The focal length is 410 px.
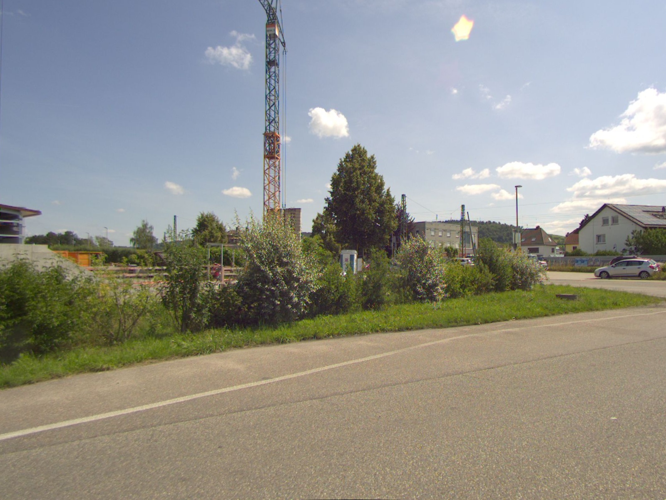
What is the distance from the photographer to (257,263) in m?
10.2

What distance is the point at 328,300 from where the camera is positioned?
486 inches

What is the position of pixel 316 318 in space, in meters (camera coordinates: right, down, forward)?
(-0.41, 1.72, 10.68)

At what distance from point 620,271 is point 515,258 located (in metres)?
15.9

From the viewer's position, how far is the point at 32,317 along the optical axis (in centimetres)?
699

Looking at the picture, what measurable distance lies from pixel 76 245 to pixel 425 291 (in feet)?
145

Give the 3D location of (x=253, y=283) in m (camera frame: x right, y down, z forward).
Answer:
(-2.00, 0.83, 10.45)

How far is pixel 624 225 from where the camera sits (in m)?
60.3

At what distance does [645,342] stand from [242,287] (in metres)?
8.69

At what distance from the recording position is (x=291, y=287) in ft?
33.9

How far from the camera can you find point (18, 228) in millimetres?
23888

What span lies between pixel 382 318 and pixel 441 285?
665cm

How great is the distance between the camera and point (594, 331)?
29.5 ft

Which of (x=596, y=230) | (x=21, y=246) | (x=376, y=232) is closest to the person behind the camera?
(x=21, y=246)

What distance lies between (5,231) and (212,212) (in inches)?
1296

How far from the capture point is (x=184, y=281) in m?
9.62

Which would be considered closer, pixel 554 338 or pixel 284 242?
pixel 554 338

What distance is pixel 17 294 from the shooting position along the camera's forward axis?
7150 mm

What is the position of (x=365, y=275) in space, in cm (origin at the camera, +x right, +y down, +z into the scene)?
(108, 81, 1343)

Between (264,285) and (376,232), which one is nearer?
(264,285)

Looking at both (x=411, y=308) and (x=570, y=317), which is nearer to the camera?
(x=570, y=317)

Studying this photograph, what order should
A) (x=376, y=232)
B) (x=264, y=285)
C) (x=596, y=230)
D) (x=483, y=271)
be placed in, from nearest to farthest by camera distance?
(x=264, y=285) < (x=483, y=271) < (x=376, y=232) < (x=596, y=230)

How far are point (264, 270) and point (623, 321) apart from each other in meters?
9.29
